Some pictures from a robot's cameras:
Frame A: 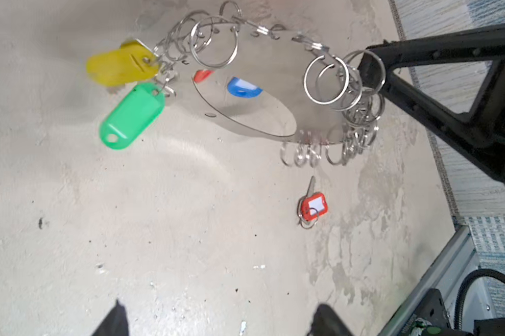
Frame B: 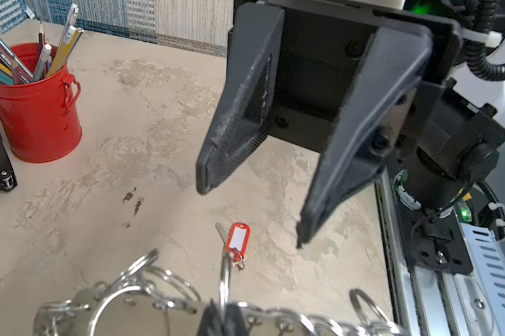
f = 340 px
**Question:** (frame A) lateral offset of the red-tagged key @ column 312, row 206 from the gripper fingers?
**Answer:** 10.7 cm to the right

